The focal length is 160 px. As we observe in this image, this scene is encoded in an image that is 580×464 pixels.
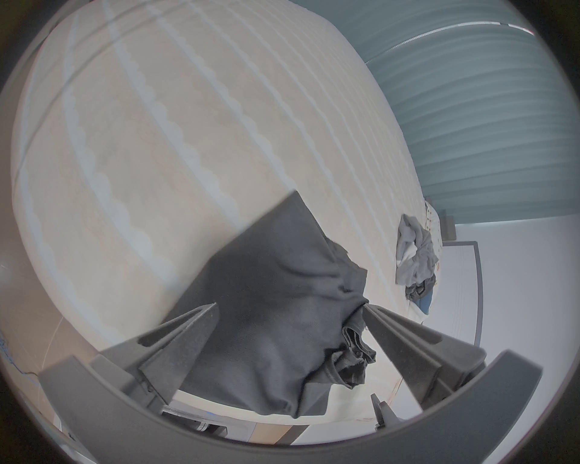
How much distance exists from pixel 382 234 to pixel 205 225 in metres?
0.370

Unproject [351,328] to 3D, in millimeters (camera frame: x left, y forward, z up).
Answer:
(-94, 204, -144)

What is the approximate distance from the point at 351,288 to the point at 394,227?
0.303m

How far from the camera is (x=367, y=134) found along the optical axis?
0.350 metres

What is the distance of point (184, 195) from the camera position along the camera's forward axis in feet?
0.374

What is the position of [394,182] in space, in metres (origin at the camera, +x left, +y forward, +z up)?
(-0.348, 0.447, 0.165)

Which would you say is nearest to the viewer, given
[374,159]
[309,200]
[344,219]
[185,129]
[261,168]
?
[185,129]

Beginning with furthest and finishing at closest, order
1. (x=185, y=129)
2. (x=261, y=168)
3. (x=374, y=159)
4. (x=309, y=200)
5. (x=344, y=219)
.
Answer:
(x=374, y=159)
(x=344, y=219)
(x=309, y=200)
(x=261, y=168)
(x=185, y=129)

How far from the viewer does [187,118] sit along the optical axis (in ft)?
0.370

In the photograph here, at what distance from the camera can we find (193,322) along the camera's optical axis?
6.6 cm

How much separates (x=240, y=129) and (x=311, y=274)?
0.583ft

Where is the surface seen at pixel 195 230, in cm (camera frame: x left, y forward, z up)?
(7.7, 11.9, 0.2)

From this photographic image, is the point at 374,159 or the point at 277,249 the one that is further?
the point at 374,159

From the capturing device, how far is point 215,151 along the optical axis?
0.428 feet

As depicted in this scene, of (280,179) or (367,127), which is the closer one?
(280,179)

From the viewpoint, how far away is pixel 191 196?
11.7 centimetres

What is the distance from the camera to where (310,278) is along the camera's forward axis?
172 millimetres

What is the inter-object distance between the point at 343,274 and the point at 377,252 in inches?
6.48

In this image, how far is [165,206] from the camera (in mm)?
104

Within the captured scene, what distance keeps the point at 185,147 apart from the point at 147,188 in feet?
0.160

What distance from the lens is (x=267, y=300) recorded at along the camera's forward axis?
0.142 meters

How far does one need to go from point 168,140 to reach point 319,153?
0.194 m

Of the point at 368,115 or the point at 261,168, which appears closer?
the point at 261,168
